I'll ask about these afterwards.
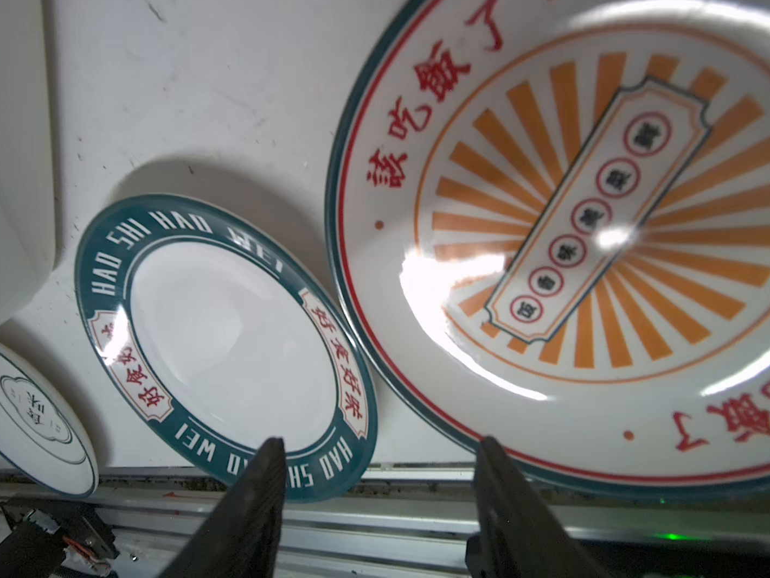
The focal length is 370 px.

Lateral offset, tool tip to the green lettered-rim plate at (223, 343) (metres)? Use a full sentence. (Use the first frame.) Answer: To be in line with the green lettered-rim plate at (223, 343), the fingertips should slide 0.084 m left.
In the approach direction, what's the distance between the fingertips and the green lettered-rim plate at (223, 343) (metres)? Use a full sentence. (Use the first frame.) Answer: The remaining forward travel before the fingers are even with the green lettered-rim plate at (223, 343) is 0.096 m.
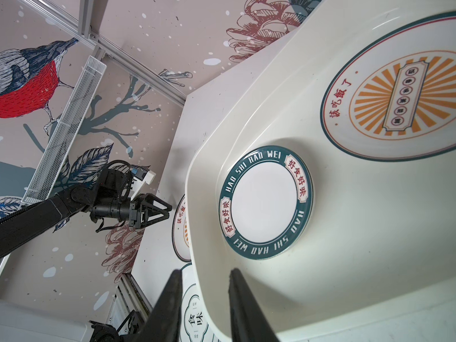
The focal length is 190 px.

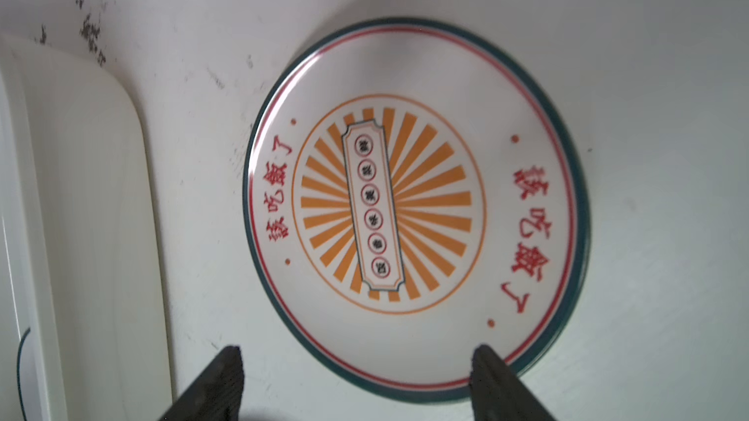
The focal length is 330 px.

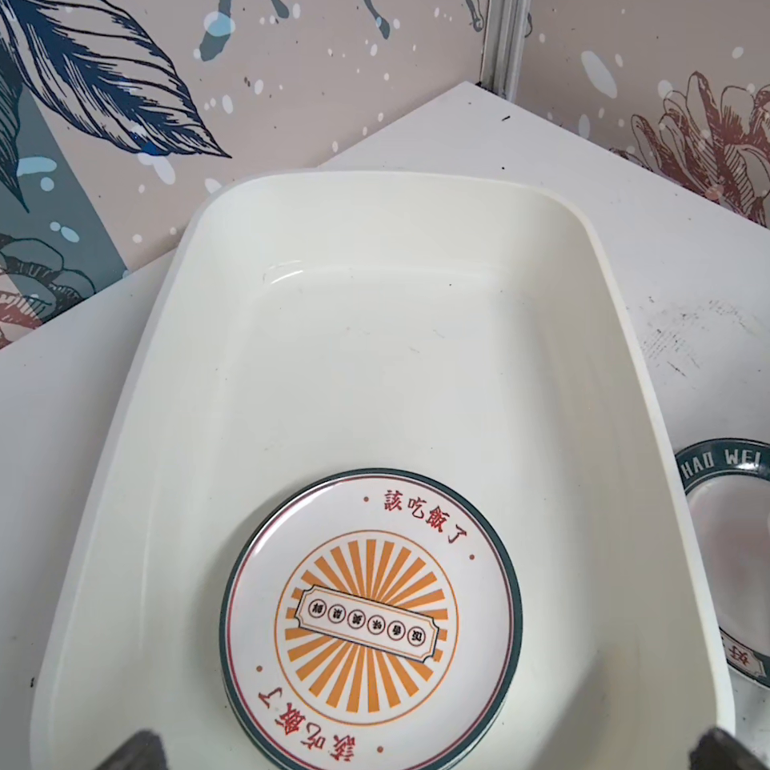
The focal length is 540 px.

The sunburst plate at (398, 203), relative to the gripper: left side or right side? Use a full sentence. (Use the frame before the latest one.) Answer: To line up with the sunburst plate at (398, 203), the gripper must shift right.
